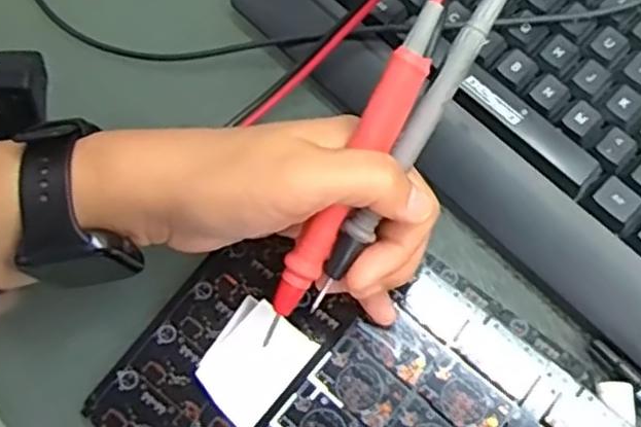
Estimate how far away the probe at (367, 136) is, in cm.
27.1
